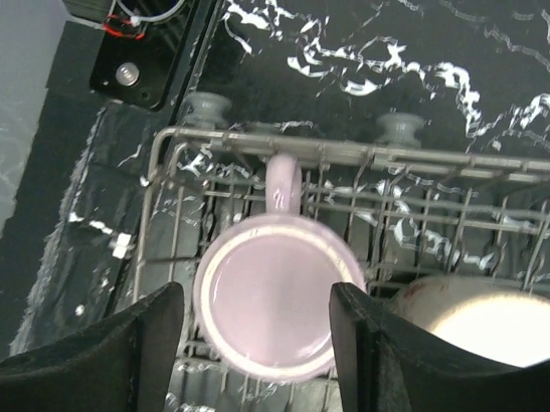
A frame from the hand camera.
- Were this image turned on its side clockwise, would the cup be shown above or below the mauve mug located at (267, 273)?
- Below.
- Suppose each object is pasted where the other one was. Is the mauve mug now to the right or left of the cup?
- Right.
